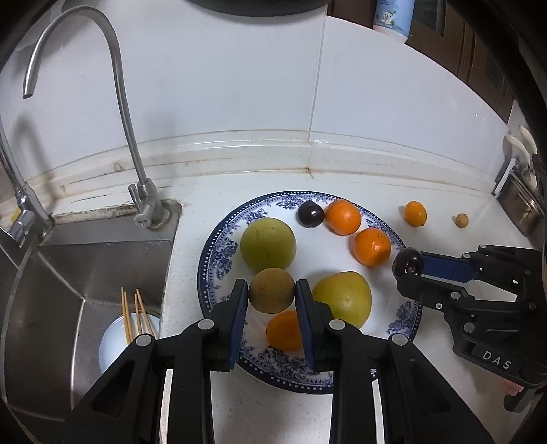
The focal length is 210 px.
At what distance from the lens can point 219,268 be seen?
0.18 m

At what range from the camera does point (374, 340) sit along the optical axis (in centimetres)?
6.9

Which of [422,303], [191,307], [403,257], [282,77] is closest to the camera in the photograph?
[422,303]

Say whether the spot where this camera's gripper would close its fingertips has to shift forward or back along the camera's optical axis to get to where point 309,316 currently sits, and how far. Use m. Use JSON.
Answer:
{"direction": "back", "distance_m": 0.046}

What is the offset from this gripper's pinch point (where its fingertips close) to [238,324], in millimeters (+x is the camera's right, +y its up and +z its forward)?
(-14, -7, -43)

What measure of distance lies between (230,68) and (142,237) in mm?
241

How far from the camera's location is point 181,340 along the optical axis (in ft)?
0.21

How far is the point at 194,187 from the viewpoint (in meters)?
0.28

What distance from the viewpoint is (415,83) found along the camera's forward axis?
21.2 cm

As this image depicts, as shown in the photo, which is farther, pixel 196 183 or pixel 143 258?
pixel 196 183

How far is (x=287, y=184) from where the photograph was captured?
289 mm

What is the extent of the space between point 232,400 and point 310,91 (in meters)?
0.34

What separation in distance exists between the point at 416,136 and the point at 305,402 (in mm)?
425

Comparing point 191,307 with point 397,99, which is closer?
point 191,307

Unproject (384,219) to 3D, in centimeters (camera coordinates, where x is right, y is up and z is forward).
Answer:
(15.3, 1.7, 25.4)

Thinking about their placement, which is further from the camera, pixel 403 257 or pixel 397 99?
pixel 397 99

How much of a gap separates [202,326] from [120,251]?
0.23 meters

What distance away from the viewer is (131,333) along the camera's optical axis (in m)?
0.25

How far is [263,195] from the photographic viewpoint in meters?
0.24

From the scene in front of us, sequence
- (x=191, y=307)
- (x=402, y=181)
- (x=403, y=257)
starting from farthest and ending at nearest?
(x=402, y=181) → (x=191, y=307) → (x=403, y=257)

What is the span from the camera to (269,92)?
23.2 cm

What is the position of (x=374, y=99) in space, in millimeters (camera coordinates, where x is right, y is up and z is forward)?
(155, 199, 242)

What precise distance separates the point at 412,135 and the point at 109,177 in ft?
1.74

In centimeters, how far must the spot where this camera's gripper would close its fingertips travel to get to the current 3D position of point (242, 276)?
5.4

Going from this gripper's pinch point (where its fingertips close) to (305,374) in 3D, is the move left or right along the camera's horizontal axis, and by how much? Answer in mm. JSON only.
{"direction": "right", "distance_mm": 24}

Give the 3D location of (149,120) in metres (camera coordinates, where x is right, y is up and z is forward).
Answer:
(-0.172, 0.157, 0.230)

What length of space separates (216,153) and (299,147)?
0.12 metres
